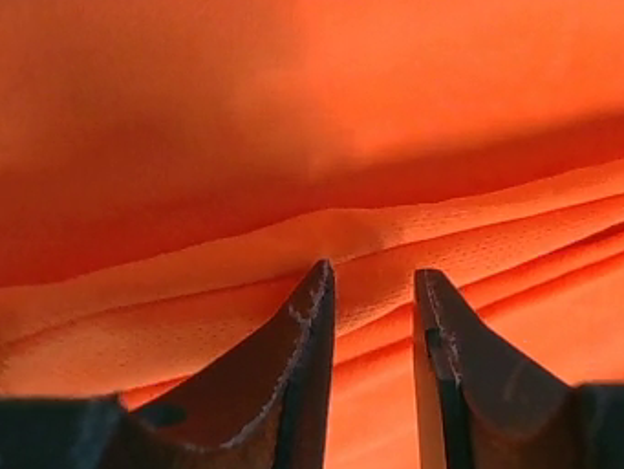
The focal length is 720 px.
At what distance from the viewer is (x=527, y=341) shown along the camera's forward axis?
0.23 m

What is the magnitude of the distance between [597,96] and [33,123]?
137mm

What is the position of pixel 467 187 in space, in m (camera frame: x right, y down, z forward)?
(0.040, -0.012, 0.182)

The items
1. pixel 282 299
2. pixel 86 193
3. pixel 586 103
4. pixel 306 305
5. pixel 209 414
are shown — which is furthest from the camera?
pixel 586 103

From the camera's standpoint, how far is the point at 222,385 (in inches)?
3.40

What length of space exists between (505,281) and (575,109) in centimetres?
5.2

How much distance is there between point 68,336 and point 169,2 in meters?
0.07

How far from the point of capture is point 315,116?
152 mm

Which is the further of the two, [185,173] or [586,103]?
[586,103]

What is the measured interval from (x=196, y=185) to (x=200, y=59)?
27mm

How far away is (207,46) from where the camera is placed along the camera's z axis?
0.14 meters

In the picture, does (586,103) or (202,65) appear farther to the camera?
(586,103)

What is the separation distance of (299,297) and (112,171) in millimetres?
45

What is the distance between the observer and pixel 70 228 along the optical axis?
144 millimetres

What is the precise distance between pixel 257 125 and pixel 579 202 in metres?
0.10

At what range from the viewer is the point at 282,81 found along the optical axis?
0.475ft

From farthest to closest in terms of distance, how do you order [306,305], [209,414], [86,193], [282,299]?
[282,299], [86,193], [306,305], [209,414]

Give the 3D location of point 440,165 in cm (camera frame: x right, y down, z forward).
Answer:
(3.2, -1.7, 17.4)

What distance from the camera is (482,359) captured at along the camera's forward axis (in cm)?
9.2

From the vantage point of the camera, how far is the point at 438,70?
0.520 ft

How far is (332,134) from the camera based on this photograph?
15.7cm

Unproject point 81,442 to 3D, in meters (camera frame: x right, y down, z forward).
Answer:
(-0.010, 0.009, 0.034)
